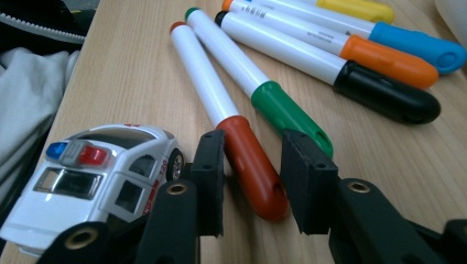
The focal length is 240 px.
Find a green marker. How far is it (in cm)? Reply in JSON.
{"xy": [281, 111], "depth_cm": 9.7}
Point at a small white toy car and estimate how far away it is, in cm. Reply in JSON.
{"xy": [101, 174], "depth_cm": 7.4}
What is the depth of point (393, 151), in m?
0.11
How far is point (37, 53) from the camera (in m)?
0.26
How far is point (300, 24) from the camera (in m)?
0.14
